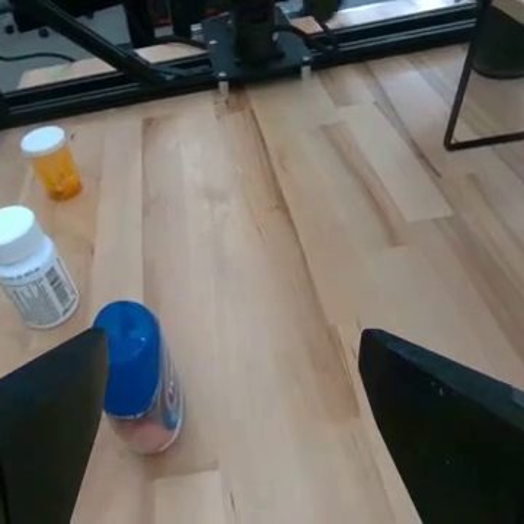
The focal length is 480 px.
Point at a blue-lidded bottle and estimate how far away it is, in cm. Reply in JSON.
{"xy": [144, 392], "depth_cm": 24.9}
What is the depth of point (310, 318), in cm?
35.3
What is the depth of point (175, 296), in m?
0.388
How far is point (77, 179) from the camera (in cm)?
50.3
